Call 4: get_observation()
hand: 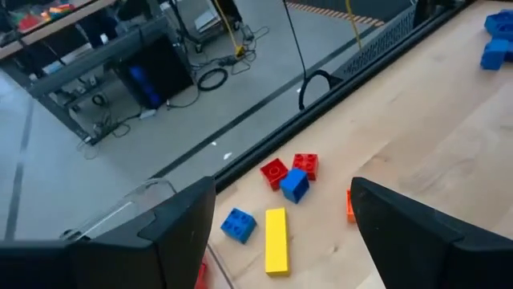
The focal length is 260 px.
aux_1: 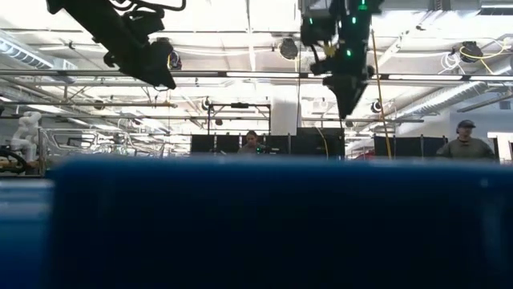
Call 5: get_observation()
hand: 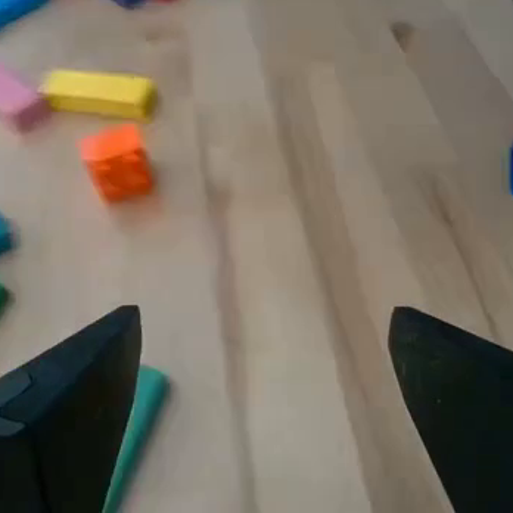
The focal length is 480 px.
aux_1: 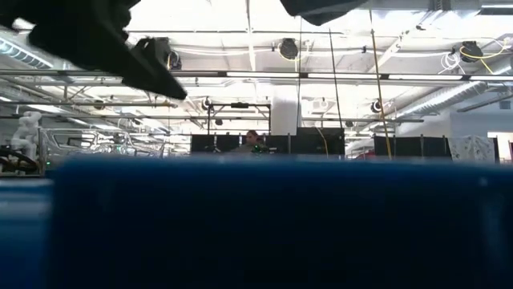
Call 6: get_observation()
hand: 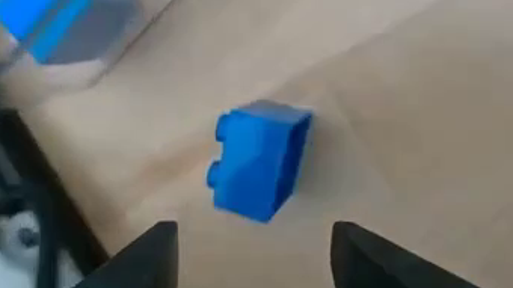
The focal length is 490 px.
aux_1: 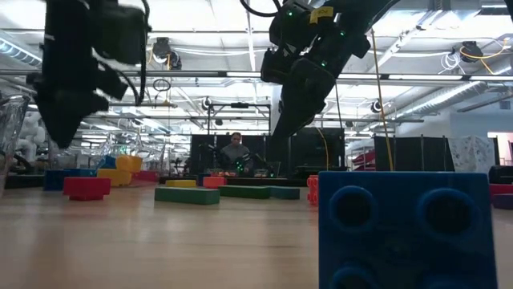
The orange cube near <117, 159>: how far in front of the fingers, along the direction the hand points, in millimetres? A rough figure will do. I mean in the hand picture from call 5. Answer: 152
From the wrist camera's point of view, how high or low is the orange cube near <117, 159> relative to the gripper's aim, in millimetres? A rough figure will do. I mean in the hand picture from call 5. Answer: up by 16
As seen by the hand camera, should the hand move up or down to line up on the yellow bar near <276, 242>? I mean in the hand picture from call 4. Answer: down
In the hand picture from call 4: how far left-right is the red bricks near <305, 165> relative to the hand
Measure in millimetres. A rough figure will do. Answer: right by 52
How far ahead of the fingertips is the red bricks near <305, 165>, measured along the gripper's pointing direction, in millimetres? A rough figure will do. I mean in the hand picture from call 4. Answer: 221
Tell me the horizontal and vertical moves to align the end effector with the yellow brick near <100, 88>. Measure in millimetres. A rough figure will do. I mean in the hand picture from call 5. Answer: left by 87, then up by 50
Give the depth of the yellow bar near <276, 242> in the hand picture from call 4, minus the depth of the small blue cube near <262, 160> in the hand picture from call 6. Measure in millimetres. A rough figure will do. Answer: 148
